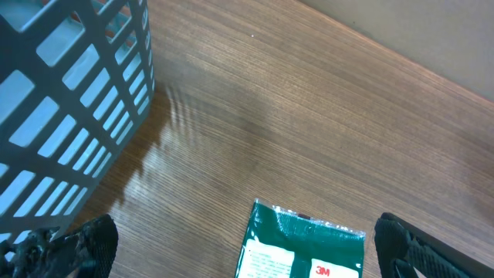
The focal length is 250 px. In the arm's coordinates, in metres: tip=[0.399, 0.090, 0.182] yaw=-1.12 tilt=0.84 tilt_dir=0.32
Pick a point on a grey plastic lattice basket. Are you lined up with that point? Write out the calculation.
Grey plastic lattice basket: pixel (78, 79)
Where the gripper would land, going straight down: (219, 233)
Gap right in the image: about -0.095 m
Gap up in the image: about 0.080 m
Image right, in the arm's axes = (cos(yaw), sin(yaw)) = (cos(-1.12), sin(-1.12)) = (0.436, -0.900)
Image up, in the arm's axes = (-sin(yaw), cos(yaw)) = (0.900, 0.436)
Move = gap right * image right + gap up * image up = -0.095 * (0.436, -0.900) + 0.080 * (0.900, 0.436) = (0.031, 0.120) m
Goal = tip + move = (0.399, 0.090) + (0.031, 0.120) = (0.430, 0.210) m
Length of the move = sqrt(0.031^2 + 0.120^2) = 0.124 m
Lined up (within 0.02 m)? 0.124 >= 0.02, so no
